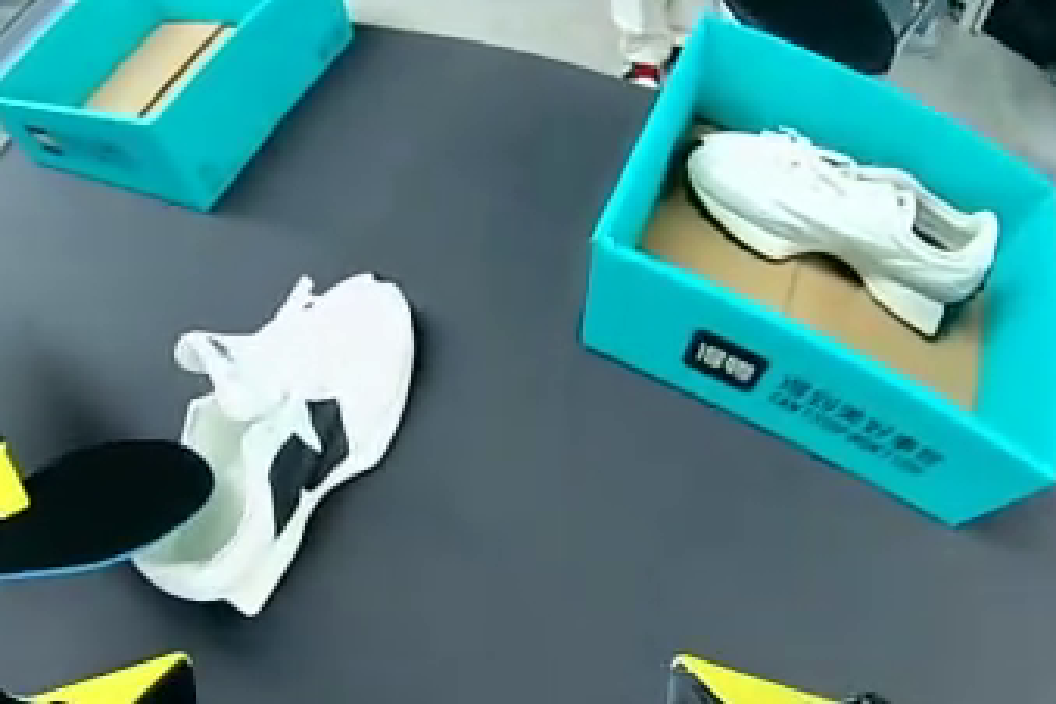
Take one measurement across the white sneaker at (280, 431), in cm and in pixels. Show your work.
Real size ≈ 25.5 cm
Opposite edges: (245, 610), (311, 281)
Size in pixels = √((311 - 245)² + (610 - 281)²) = 336 px
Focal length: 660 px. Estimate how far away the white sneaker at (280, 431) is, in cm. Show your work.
Distance = focal length × real size / size in pixels = 660 × 25.5 / 336 = 50.1 cm
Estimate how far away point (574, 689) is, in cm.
43.4
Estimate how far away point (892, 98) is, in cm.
41.1
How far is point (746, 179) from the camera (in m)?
0.473
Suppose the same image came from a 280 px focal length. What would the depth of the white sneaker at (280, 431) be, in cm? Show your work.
Distance = focal length × real size / size in pixels = 280 × 25.5 / 336 = 21.2 cm
